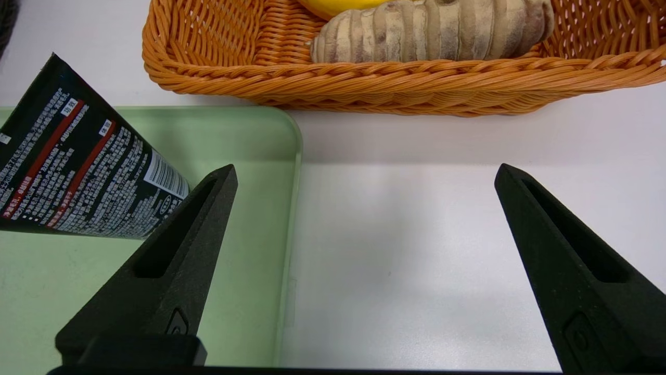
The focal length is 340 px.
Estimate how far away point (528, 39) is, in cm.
20.1
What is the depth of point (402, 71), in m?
0.173
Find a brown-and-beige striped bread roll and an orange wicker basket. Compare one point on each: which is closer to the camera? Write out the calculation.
Brown-and-beige striped bread roll: at (408, 30), depth ≈ 19.6 cm
Orange wicker basket: at (225, 46), depth ≈ 25.3 cm
Compare the depths: 19.6 < 25.3
Closer to the camera: brown-and-beige striped bread roll
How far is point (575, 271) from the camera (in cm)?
7.5
